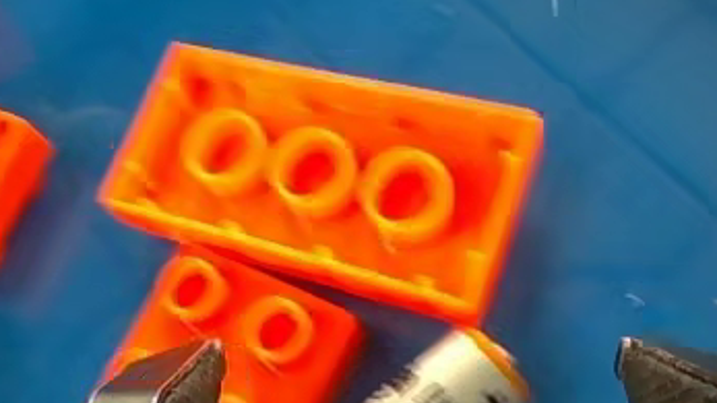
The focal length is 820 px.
longest dimension the orange brick at pixel <375, 189>
A: 6.5cm
B: 23.1cm
C: 12.2cm
A: 6.5cm
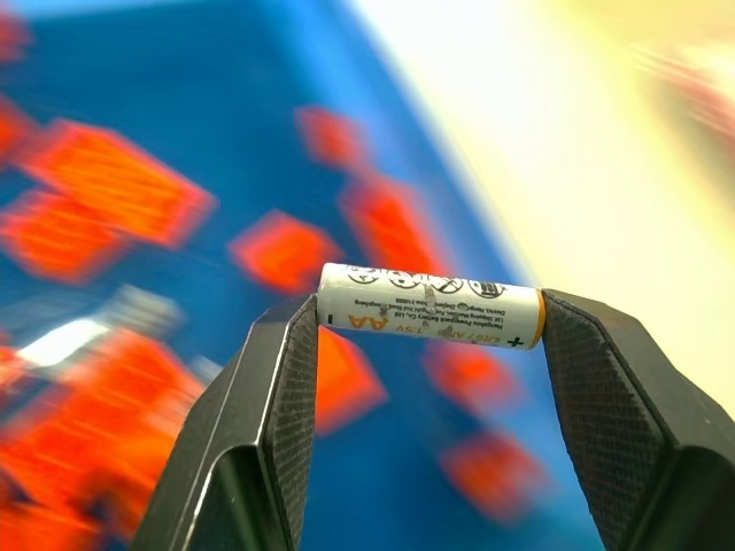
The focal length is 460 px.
longest dimension the battery at pixel <363, 299>
A: 16.0cm
B: 4.9cm
C: 8.8cm
D: 28.9cm
B: 4.9cm
